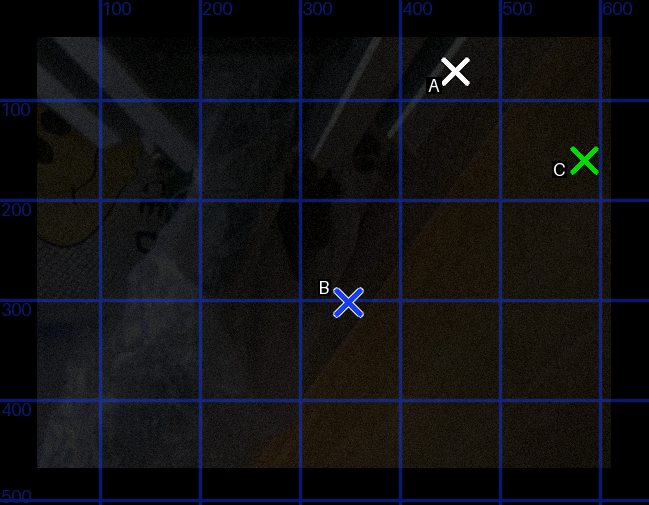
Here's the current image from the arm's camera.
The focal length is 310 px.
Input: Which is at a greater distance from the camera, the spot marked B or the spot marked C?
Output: the spot marked B
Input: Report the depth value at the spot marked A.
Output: 3 inches
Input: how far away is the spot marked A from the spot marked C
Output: 8 inches
